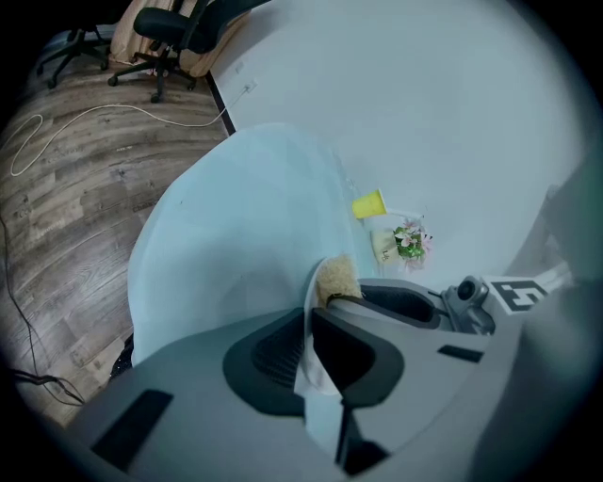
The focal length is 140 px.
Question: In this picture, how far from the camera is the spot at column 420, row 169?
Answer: 54.8 centimeters

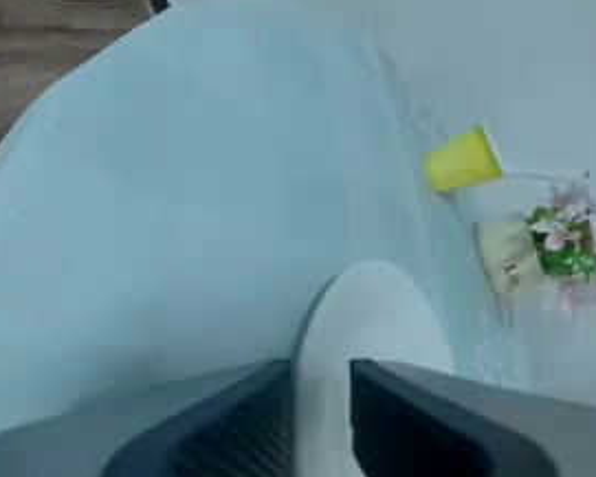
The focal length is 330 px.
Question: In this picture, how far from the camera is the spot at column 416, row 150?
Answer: 34.6 centimeters

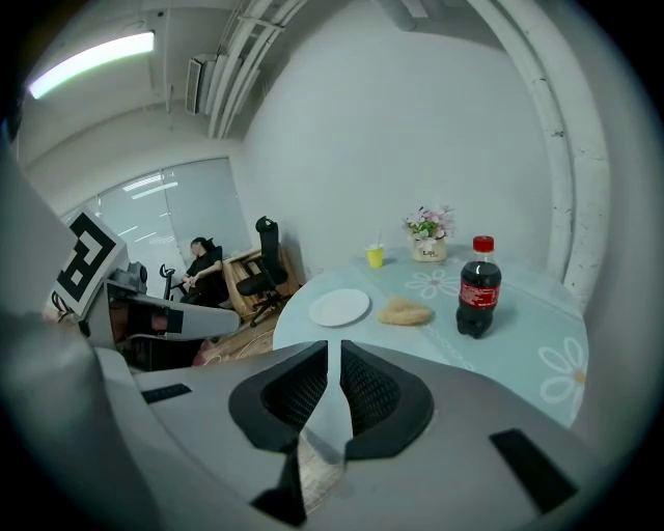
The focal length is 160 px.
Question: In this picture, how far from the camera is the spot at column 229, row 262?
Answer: 171.6 centimeters

